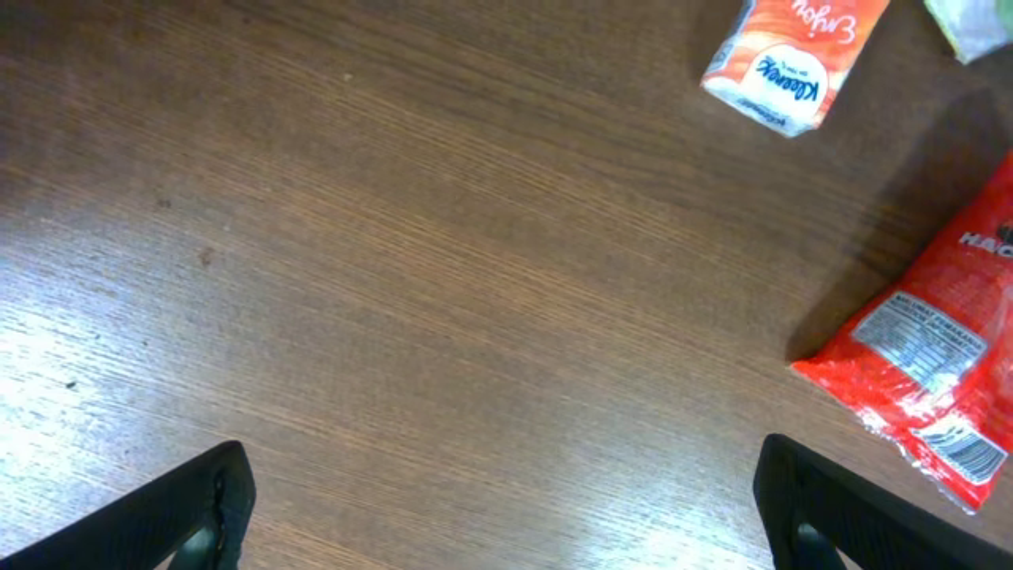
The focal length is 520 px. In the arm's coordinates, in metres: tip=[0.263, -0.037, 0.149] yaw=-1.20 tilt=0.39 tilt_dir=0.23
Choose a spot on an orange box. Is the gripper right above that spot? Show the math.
Orange box: at (789, 53)
Going straight down, the gripper lands at: (486, 330)
Gap right in the picture ≈ 0.133 m
Gap up in the picture ≈ 0.131 m
Picture right, in the arm's axes = (cos(yaw), sin(yaw)) = (cos(-1.20), sin(-1.20)) = (0.362, -0.932)
Picture up, in the arm's axes = (-sin(yaw), cos(yaw)) = (0.932, 0.362)
Move = gap right × picture right + gap up × picture up = 0.133 × (0.362, -0.932) + 0.131 × (0.932, 0.362) = (0.170, -0.077) m
New position = tip + move = (0.263, -0.037) + (0.170, -0.077) = (0.433, -0.114) m
Distance to move = √(0.170² + (-0.077)²) = 0.187 m
Lined up (within 0.02 m)? 0.187 ≥ 0.02, so no
